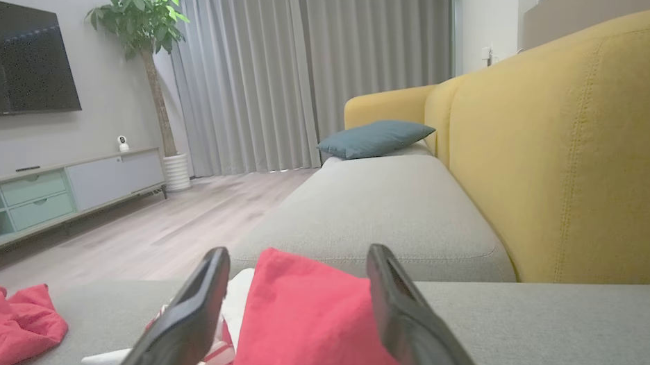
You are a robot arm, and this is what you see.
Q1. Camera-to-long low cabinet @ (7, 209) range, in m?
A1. 1.79 meters.

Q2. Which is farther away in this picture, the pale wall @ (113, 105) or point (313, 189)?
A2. The pale wall @ (113, 105).

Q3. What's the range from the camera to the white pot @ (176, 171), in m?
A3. 3.43 meters.

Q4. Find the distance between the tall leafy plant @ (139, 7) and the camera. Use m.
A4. 3.04 meters.

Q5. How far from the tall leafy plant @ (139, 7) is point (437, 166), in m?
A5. 3.04 meters.

